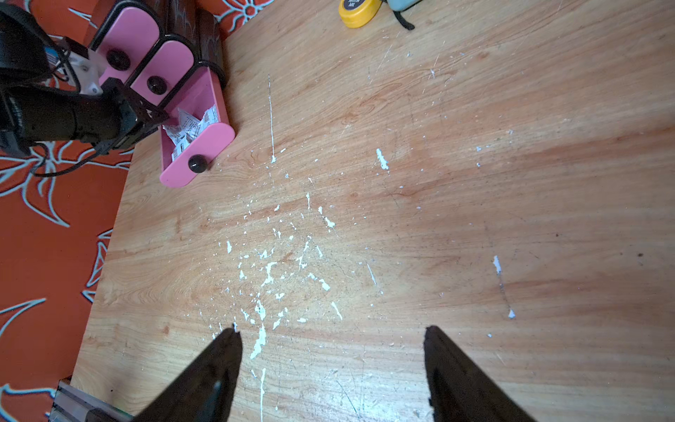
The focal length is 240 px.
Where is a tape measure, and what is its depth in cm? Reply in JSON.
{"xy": [354, 13], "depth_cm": 32.2}
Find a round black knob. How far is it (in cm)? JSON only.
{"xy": [118, 59], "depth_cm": 40.9}
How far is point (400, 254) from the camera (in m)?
0.22
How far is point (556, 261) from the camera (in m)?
0.17
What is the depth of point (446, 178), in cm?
22.1
